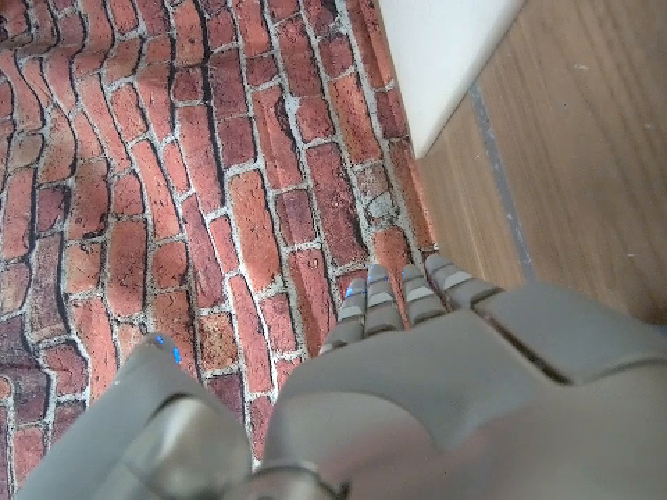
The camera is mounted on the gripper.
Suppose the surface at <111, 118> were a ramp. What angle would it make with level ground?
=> 72 degrees
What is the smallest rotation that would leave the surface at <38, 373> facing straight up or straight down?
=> 79 degrees
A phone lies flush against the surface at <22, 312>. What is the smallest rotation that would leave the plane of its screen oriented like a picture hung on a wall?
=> 1 degree
